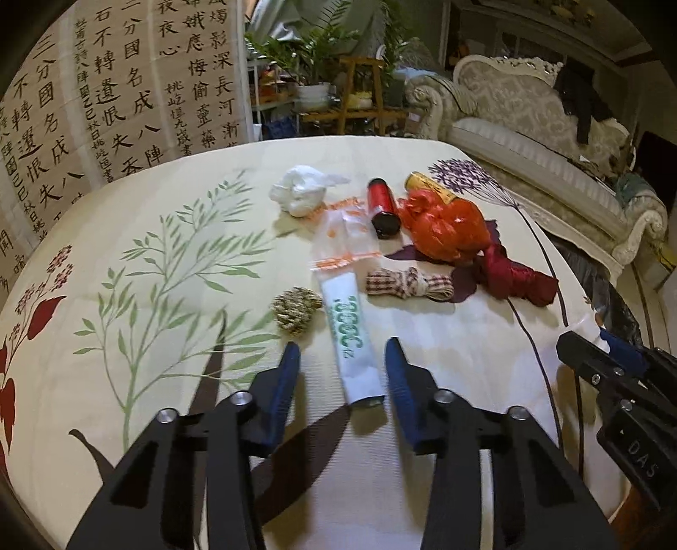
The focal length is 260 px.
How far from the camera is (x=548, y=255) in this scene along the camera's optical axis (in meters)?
0.189

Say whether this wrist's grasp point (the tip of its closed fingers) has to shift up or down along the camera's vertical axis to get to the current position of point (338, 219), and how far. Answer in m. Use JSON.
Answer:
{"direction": "up", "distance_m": 0.079}

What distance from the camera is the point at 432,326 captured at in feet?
0.475

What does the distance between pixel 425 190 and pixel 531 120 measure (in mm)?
2010

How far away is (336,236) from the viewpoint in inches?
6.60

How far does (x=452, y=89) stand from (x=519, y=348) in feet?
5.489

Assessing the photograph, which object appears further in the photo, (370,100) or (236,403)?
(370,100)

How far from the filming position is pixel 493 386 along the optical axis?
0.119m

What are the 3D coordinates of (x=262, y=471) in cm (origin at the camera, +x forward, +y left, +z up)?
(9.2, 3.6, -8.5)

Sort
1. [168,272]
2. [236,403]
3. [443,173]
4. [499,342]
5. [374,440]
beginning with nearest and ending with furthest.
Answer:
[236,403]
[374,440]
[499,342]
[168,272]
[443,173]

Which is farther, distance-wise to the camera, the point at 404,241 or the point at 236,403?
the point at 404,241

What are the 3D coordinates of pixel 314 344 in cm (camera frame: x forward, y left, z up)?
(13.7, 1.5, -3.2)

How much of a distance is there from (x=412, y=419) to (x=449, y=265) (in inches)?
5.27

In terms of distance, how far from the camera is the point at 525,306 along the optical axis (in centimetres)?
15.3

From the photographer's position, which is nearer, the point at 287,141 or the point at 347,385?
the point at 347,385

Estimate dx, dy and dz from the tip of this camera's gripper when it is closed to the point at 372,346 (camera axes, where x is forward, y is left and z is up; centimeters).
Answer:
(0.6, -1.7, 0.1)

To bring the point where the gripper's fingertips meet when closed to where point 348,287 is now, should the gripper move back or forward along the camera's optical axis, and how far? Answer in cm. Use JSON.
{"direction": "forward", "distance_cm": 2.2}

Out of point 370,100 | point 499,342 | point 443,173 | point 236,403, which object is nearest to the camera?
point 236,403

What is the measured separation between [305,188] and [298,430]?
0.163 m

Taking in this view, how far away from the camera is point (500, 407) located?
0.362 feet

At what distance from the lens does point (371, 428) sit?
0.355ft

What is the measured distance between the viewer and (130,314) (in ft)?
0.465

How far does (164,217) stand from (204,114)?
0.763 metres

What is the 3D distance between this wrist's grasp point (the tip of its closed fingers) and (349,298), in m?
0.032

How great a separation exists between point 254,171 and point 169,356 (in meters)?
0.231

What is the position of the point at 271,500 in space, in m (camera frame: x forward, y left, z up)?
(0.083, 0.032, -0.096)

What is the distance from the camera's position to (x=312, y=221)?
0.207 metres
